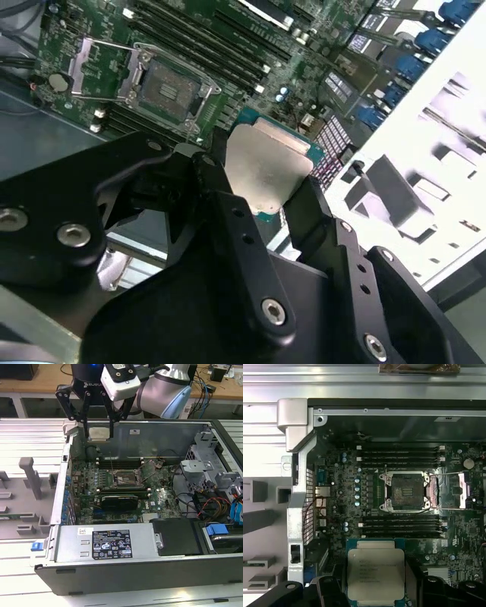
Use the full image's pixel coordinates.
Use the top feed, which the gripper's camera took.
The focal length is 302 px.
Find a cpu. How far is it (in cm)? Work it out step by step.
Location: (267, 163)
Endpoints: (231, 132), (297, 188)
Size in pixels = √((297 − 231)² + (188 − 132)²) = 87 px
Real size ≈ 4.3 cm
Depth = focal length × real size / size in pixels = 302 × 4.3 / 87 = 14.9 cm
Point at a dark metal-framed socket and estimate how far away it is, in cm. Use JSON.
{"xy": [168, 85], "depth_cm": 33.8}
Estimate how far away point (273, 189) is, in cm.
15.0
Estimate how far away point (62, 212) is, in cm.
6.3
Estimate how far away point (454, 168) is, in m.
0.383
